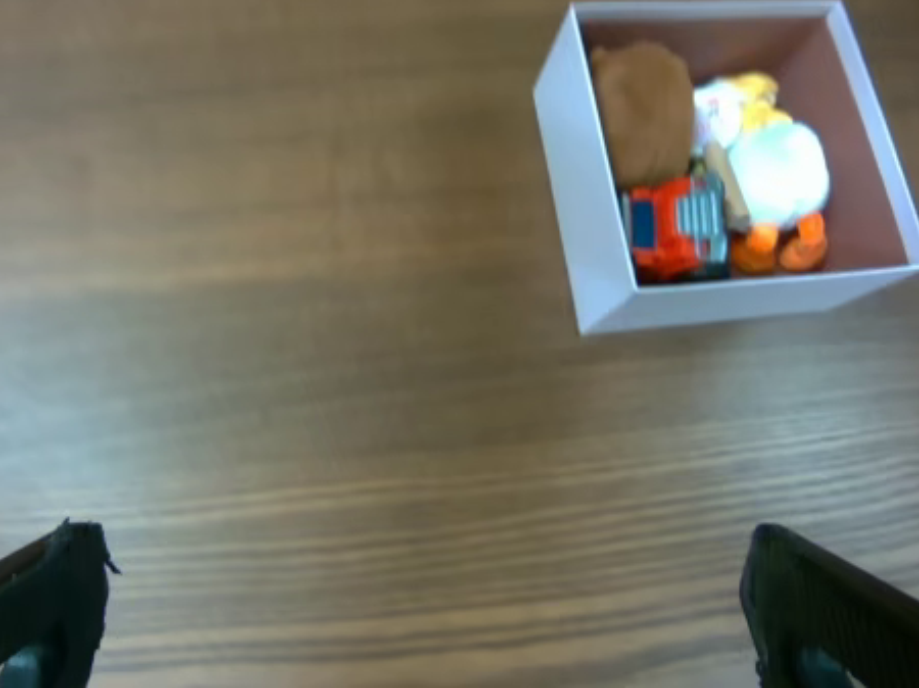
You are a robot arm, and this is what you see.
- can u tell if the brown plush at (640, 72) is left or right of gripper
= right
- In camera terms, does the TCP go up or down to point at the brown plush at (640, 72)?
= up
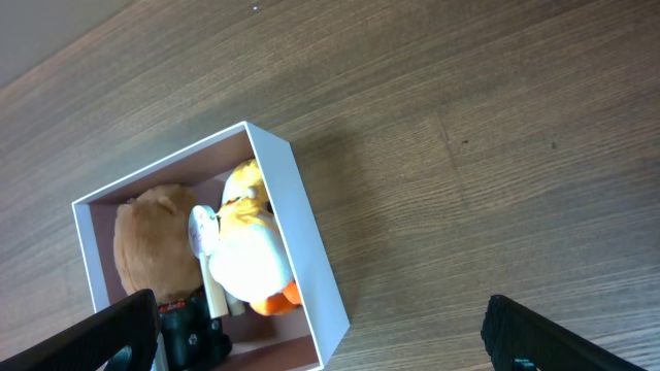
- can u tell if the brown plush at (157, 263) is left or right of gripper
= left
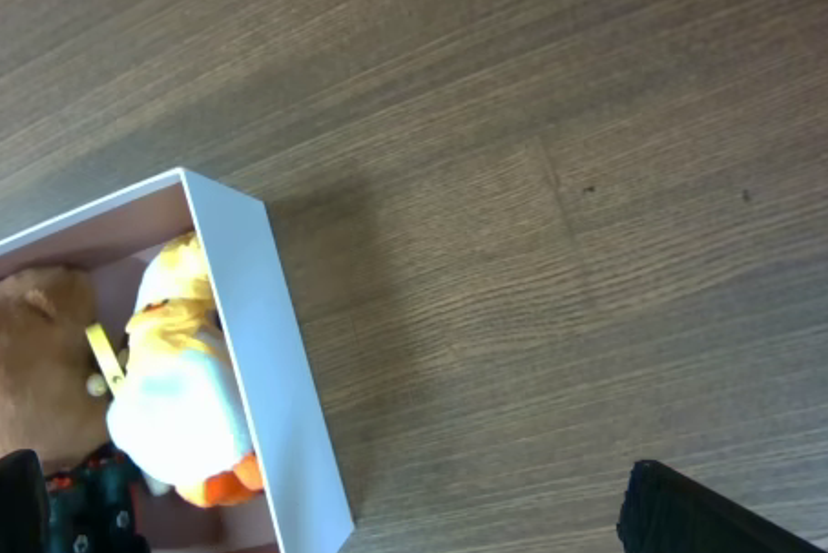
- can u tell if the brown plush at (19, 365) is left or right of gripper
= left
